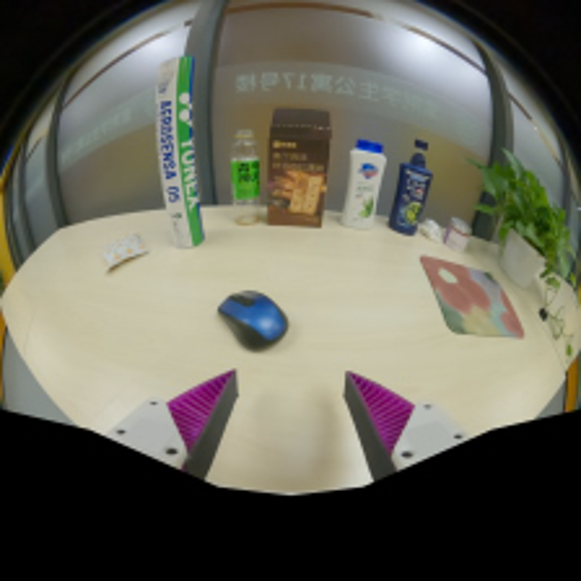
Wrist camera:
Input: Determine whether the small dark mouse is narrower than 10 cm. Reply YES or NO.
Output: YES
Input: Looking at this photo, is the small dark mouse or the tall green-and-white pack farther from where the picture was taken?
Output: the tall green-and-white pack
